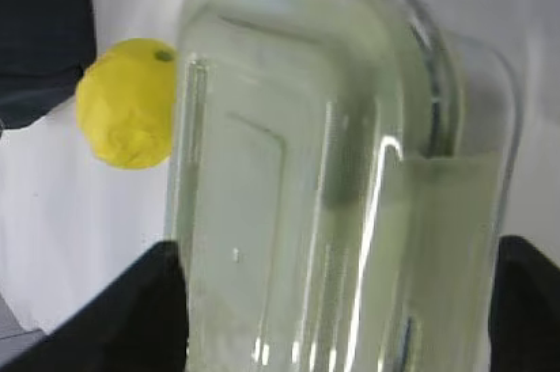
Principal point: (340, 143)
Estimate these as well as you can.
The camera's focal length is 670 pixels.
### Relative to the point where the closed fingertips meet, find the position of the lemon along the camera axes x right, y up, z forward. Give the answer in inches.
(-3.5, 1.7, 6.5)

